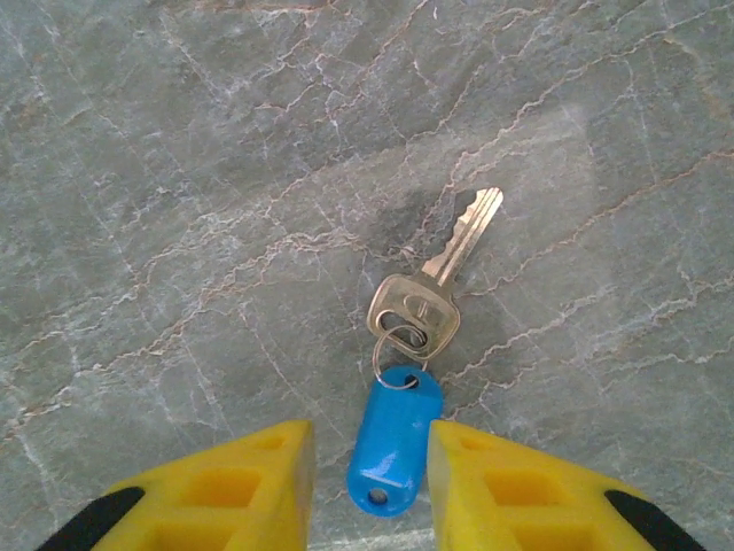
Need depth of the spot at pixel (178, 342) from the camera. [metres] ~0.140 metres
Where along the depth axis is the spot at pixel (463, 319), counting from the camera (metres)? ~0.129 metres
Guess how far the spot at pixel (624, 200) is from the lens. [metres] ~0.121 metres
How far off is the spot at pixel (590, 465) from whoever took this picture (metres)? ~0.129 metres
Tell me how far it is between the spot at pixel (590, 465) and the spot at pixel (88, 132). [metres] ~0.180 metres
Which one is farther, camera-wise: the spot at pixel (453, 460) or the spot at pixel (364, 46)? the spot at pixel (364, 46)
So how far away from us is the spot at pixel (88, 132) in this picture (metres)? ~0.137 metres
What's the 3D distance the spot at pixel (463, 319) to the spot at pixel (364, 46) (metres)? ~0.082 metres
